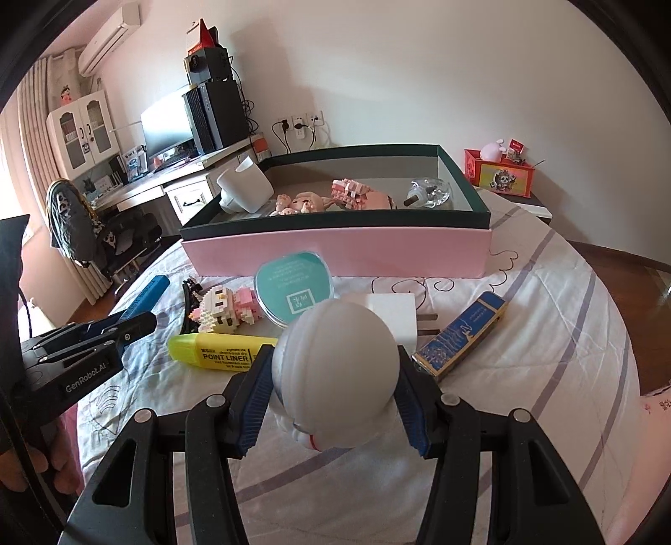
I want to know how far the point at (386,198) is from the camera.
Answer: Somewhere near 8.4 inches.
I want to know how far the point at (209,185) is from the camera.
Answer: Somewhere near 36.6 inches.
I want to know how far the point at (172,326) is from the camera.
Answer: Somewhere near 7.7 inches.
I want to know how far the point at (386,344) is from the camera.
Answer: Somewhere near 3.5 inches.
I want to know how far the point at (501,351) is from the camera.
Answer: Somewhere near 5.1 inches.
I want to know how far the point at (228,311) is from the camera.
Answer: Somewhere near 6.7 inches.
